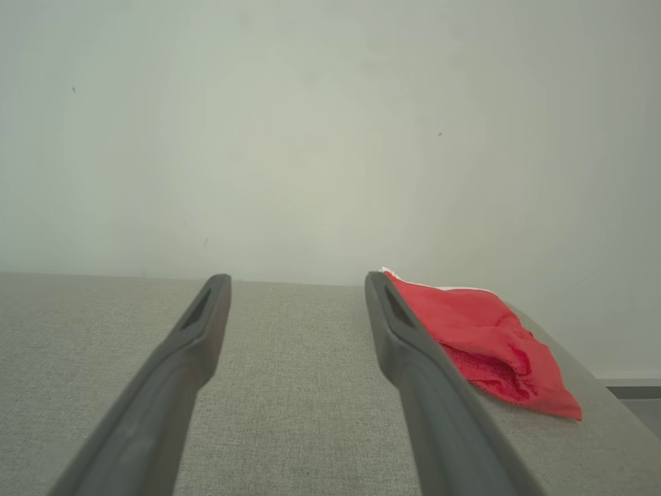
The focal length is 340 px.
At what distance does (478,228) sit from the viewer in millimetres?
604

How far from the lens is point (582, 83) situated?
545mm

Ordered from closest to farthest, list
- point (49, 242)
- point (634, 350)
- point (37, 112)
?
point (37, 112)
point (49, 242)
point (634, 350)

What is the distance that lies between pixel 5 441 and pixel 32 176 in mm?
513

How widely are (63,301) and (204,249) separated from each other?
0.253 meters

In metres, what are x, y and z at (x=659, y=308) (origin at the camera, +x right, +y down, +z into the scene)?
(0.658, 0.122, 0.672)

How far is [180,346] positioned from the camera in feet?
0.247

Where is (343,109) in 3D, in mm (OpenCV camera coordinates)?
(20, -212, 534)

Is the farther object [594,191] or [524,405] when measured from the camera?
[594,191]

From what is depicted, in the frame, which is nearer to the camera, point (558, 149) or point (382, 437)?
point (382, 437)

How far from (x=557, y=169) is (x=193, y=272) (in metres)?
0.651

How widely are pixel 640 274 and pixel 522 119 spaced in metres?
0.395

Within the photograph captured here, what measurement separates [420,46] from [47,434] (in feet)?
2.022

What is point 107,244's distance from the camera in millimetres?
576

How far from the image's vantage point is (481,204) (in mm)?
591

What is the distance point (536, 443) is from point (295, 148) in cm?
47.8

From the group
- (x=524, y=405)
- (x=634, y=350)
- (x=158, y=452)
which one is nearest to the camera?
(x=158, y=452)

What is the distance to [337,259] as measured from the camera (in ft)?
1.991

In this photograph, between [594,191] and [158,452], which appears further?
[594,191]

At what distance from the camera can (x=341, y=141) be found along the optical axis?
0.548 meters

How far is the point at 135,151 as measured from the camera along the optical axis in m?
0.534

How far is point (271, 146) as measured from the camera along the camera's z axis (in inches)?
21.41

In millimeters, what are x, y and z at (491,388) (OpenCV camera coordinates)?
(135, 118, 277)
